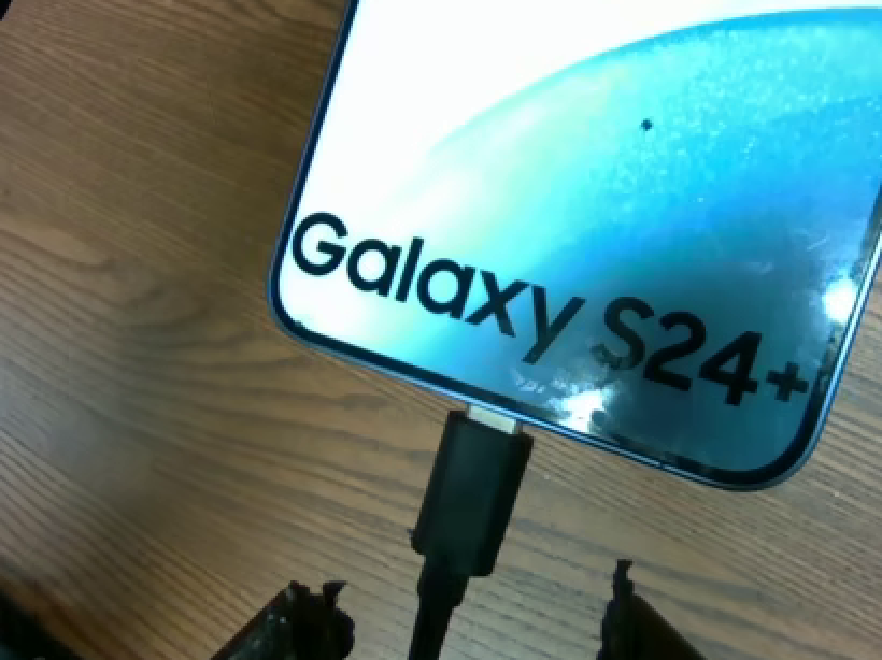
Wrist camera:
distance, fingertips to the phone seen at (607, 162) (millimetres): 63
